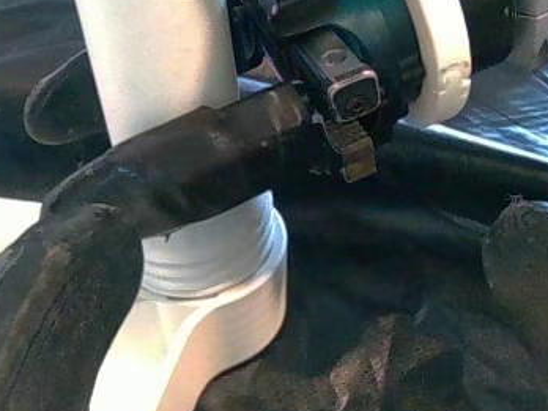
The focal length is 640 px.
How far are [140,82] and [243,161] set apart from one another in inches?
1.31

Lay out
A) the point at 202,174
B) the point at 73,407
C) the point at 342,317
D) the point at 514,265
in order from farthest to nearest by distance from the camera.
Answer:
the point at 342,317 > the point at 202,174 > the point at 514,265 > the point at 73,407

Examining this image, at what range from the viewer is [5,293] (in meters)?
0.070

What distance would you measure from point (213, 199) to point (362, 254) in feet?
0.298

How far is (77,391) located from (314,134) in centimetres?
9.6

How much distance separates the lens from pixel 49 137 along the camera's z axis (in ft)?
0.652

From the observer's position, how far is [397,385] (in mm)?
194

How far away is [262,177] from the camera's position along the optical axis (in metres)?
0.156

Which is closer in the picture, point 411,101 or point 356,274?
point 411,101

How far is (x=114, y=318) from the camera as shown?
8.8 cm

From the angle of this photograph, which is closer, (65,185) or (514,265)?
(514,265)

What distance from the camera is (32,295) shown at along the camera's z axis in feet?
0.231

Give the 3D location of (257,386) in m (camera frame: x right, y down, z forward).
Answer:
(-0.005, 0.055, 0.198)

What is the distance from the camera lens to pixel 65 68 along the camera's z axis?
0.631 feet

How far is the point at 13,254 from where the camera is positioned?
0.077m

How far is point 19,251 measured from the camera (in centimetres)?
7.7

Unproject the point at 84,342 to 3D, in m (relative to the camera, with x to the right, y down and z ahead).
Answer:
(-0.023, 0.016, 0.078)

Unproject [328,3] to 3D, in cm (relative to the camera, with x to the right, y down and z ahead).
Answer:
(1.3, -4.9, 15.3)

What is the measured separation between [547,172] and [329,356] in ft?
0.330

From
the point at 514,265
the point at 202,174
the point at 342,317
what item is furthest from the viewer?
the point at 342,317

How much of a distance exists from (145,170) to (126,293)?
0.057 meters

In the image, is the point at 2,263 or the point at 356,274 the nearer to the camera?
the point at 2,263

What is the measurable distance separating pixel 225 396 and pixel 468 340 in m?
0.076
